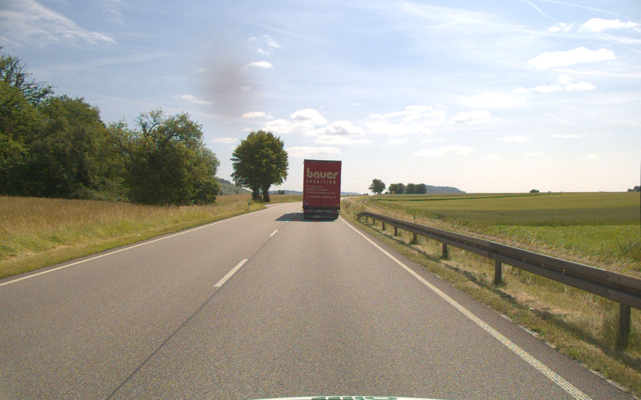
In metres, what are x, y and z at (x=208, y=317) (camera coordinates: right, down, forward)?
(-1.50, 1.48, 6.89)

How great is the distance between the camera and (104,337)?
19.4 feet

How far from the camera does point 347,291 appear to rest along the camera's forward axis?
28.8 feet

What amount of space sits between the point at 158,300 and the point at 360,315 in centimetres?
315

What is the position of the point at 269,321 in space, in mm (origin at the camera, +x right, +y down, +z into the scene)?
(-704, 1486, 6703)

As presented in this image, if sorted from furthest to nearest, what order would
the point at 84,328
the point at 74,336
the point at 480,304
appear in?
the point at 480,304 → the point at 84,328 → the point at 74,336

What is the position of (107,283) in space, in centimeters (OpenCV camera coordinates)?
(-388, 147, 960)

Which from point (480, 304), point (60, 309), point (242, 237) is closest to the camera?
point (60, 309)

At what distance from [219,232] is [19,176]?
68.9 meters

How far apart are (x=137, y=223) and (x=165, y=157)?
2088 cm

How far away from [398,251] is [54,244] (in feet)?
34.9

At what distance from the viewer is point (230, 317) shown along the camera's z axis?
6.88 meters

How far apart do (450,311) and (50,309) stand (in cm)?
545

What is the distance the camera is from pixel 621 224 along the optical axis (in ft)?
153

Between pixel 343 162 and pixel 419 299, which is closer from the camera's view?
pixel 419 299

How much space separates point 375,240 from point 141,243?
827 cm

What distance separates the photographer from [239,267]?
38.3 ft

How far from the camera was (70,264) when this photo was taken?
12.2 metres

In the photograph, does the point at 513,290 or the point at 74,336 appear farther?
the point at 513,290

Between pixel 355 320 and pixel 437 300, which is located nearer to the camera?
pixel 355 320

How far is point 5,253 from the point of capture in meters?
13.8

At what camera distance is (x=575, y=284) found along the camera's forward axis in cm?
675

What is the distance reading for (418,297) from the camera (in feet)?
27.9
